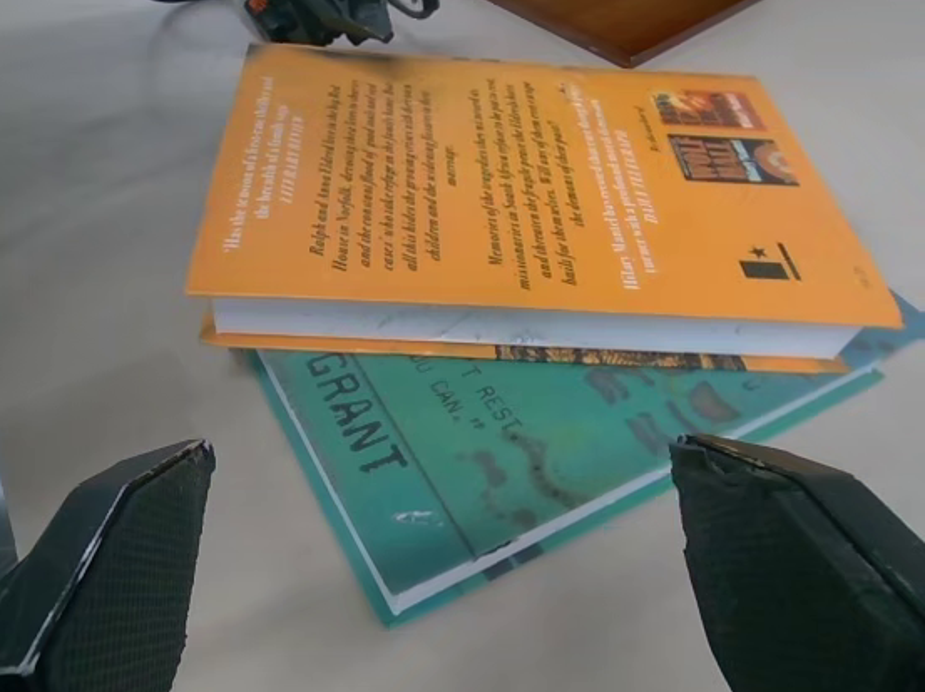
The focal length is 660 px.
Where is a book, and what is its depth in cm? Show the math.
Position in the image: (407, 199)
Opposite edges: (210, 192), (839, 210)
Span in the image = √((839 - 210)² + (210 - 192)²) = 629 px
Actual span ≈ 23.5 cm
Depth = focal length · actual span / span in the image = 660 · 23.5 / 629 = 24.7 cm
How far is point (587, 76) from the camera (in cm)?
29.5
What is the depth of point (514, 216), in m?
0.236
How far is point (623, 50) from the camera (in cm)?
42.2
